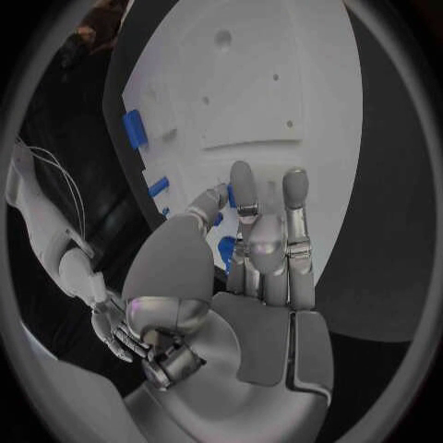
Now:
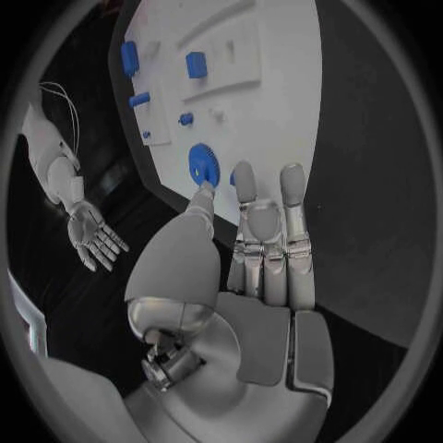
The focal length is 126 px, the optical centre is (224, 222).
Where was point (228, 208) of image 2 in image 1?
hidden
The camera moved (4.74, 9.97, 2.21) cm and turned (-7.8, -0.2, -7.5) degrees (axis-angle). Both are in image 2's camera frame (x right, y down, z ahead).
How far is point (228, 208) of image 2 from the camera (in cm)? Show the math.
Match in image 1: hidden, so can't triangulate
Depth ≈ 22.0 cm
